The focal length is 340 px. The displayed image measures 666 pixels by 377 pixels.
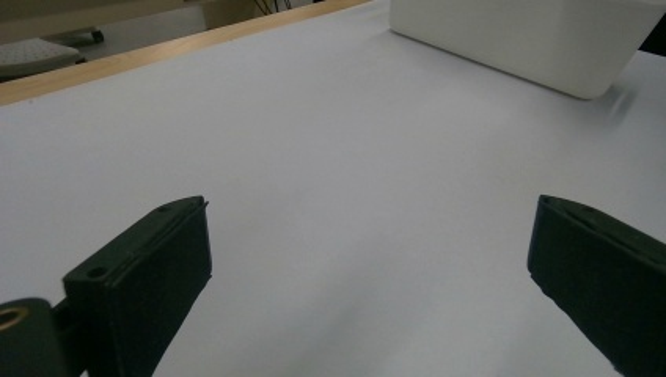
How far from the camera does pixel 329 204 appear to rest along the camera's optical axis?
230mm

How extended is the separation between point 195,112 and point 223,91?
0.134 ft

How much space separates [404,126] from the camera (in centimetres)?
30.1

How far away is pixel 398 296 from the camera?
18.5 cm

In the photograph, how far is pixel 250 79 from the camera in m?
0.347

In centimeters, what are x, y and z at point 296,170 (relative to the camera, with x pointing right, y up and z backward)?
(-2.8, 1.4, -25.3)

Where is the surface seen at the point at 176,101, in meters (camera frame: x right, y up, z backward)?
(-0.144, 0.080, -0.312)

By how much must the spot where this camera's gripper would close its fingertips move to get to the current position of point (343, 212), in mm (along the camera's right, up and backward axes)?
(-3, -8, -112)

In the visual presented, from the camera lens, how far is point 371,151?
0.897 feet

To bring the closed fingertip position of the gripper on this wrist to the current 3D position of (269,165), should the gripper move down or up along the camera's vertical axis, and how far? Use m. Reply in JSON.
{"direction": "up", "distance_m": 0.025}

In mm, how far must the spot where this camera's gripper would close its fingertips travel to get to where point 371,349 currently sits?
86

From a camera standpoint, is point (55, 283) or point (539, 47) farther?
point (539, 47)

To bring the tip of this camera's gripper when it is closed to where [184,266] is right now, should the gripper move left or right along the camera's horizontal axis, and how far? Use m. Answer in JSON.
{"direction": "left", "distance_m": 0.044}

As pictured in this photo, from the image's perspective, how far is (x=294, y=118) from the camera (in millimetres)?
301

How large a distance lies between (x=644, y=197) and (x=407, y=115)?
18.9cm

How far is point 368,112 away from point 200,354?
0.768ft

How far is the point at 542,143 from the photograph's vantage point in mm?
292

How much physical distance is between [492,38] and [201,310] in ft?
1.262

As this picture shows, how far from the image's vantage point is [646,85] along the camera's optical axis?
37.9 cm

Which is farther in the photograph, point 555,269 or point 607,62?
point 607,62

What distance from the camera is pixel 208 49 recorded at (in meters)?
0.395

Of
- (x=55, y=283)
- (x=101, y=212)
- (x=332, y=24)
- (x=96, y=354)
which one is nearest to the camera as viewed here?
(x=96, y=354)

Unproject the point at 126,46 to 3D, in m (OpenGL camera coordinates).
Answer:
(-1.079, 0.743, -1.763)

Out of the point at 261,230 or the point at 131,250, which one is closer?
the point at 131,250

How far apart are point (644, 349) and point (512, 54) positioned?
0.373 metres

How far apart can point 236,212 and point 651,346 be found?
20.0cm

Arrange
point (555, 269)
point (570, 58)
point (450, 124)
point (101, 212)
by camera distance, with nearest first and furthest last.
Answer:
point (555, 269) < point (101, 212) < point (450, 124) < point (570, 58)
